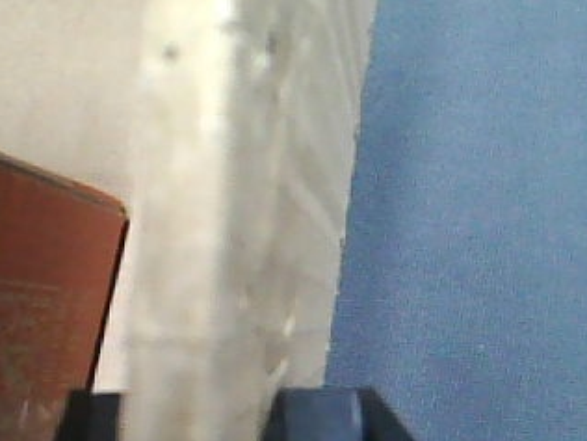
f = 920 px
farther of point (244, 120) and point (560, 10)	point (560, 10)
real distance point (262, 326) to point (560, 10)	628mm
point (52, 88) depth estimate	282mm
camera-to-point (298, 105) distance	106mm
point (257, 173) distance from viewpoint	87mm
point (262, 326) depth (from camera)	97mm
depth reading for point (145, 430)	75mm
